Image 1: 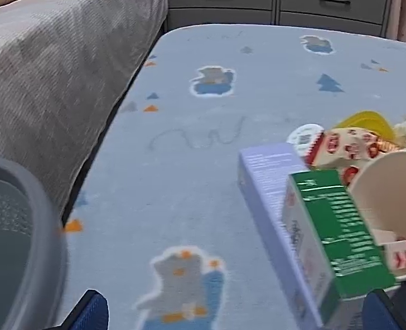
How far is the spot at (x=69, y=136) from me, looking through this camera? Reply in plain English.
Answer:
The depth is 745 mm.
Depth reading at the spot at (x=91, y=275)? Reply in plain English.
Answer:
Approximately 216 mm.
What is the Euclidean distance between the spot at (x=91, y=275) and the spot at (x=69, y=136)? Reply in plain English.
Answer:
About 594 mm apart.
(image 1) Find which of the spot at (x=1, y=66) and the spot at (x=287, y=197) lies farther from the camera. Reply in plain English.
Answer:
I think the spot at (x=1, y=66).
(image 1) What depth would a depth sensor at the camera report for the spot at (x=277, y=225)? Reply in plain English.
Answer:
I'd say 203 mm.
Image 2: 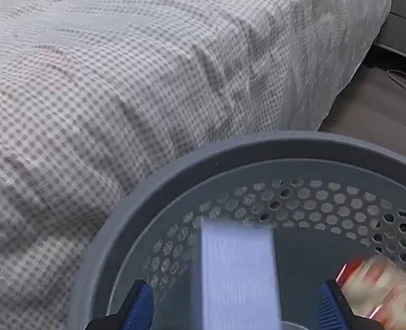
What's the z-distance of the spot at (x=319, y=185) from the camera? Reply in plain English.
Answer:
245 mm or so.
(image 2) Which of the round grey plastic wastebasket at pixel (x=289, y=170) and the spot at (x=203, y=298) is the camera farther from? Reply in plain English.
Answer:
The round grey plastic wastebasket at pixel (x=289, y=170) is farther.
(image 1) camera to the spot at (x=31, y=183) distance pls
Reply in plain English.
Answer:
Around 252 mm.
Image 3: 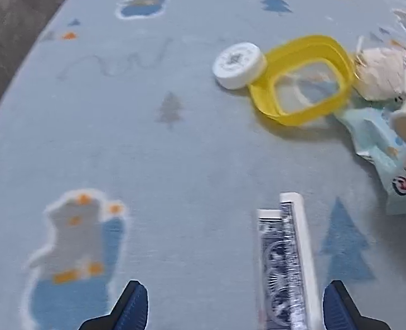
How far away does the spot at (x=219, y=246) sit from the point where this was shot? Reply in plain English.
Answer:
173 mm or so.
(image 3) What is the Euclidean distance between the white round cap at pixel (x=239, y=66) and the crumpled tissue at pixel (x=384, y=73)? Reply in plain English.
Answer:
I'd say 101 mm.
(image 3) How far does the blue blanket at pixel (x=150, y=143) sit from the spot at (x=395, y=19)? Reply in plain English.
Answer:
Around 377 mm.
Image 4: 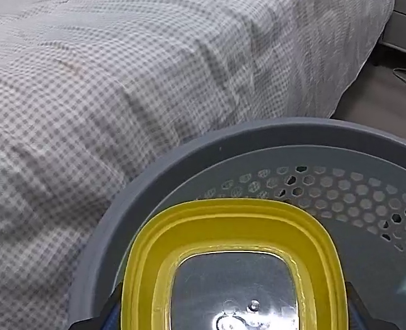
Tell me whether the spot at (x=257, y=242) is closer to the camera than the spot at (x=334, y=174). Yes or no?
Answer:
yes
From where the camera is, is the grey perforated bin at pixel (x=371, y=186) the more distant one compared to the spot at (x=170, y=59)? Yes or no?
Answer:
no
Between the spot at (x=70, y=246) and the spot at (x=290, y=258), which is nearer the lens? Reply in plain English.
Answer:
The spot at (x=290, y=258) is nearer.
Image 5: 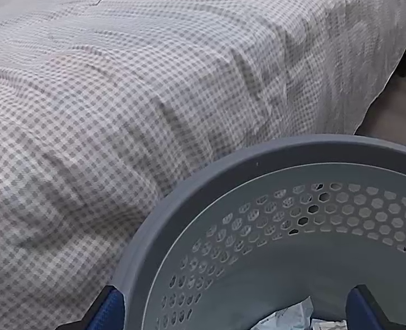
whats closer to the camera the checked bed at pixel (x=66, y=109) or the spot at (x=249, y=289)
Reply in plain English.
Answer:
The checked bed at pixel (x=66, y=109) is in front.
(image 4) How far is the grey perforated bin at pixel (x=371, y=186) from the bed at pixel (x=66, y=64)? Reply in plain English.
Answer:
Roughly 252 mm.
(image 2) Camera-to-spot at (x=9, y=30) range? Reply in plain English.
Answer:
Roughly 323 mm from the viewpoint.
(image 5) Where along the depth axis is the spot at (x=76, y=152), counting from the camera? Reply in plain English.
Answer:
209 mm from the camera.
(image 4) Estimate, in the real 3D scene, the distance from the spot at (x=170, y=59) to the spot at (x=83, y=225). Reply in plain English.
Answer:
It comes to 154 mm.
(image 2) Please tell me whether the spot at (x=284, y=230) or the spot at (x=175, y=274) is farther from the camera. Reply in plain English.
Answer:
The more distant is the spot at (x=284, y=230).
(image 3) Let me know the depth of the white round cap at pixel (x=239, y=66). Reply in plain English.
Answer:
I'd estimate 241 mm.
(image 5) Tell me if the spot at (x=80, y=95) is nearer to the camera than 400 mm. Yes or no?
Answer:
yes
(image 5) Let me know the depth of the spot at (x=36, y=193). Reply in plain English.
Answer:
Roughly 191 mm from the viewpoint.
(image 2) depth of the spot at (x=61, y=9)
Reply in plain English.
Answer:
About 355 mm.
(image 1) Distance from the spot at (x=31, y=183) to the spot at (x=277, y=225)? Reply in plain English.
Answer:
Close to 191 mm.
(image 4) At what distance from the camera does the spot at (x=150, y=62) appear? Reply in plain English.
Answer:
I'd say 274 mm.
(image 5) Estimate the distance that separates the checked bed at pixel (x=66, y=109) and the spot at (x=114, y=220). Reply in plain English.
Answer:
They're about 84 mm apart.
